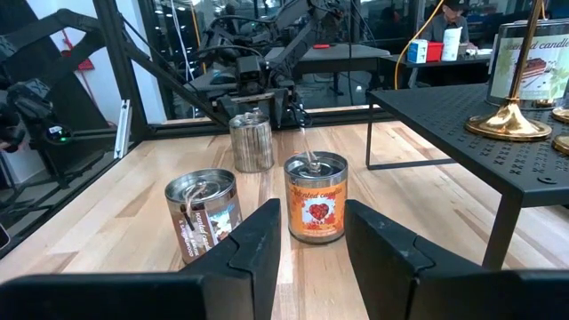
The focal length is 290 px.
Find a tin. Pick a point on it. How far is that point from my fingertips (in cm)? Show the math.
Where the fingertips would meet: at (313, 210), depth ≈ 10.9 cm
Tin: at (204, 223), depth ≈ 29.0 cm
Forward = object depth - fingertip depth = 29.0 - 10.9 = 18.1 cm
Right of the fingertips ≈ -9.2 cm
Down from the fingertips ≈ 4.4 cm
Straight-line distance = sqrt(forward^2 + right^2 + down^2) = sqrt(18.1^2 + (-9.2)^2 + 4.4^2) = 20.8 cm
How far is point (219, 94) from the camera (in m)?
0.592
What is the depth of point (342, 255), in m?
0.334
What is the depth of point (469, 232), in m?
0.355
